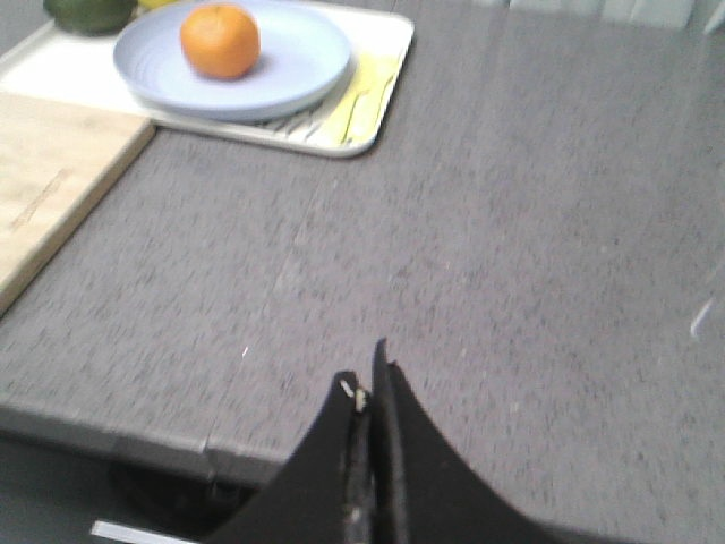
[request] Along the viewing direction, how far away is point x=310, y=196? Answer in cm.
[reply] 44.1 cm
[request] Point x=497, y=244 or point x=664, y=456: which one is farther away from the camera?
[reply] Point x=497, y=244
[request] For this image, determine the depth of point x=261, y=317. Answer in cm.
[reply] 35.7 cm
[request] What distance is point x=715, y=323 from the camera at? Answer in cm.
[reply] 36.8 cm
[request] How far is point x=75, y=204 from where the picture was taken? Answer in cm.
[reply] 41.0 cm
